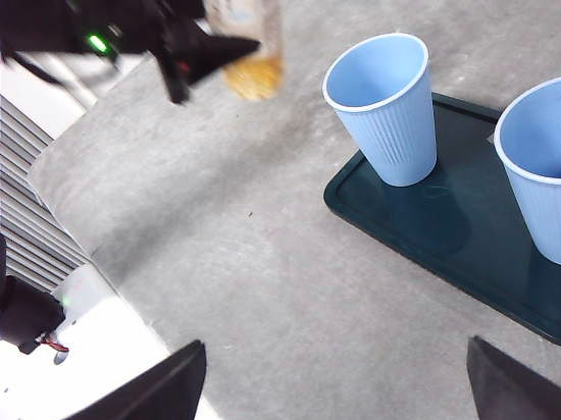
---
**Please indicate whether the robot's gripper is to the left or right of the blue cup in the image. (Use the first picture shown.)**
Left.

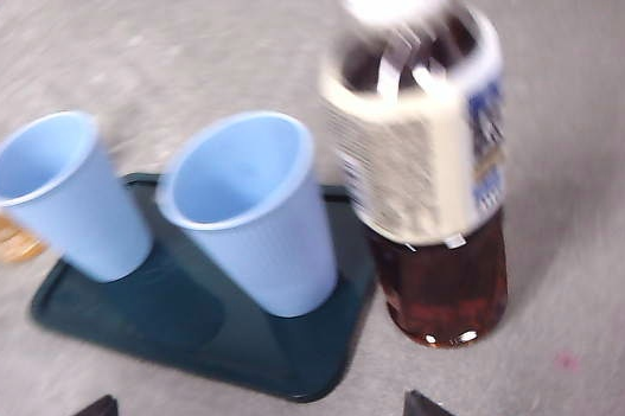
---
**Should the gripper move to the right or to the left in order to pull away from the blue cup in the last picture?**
Right.

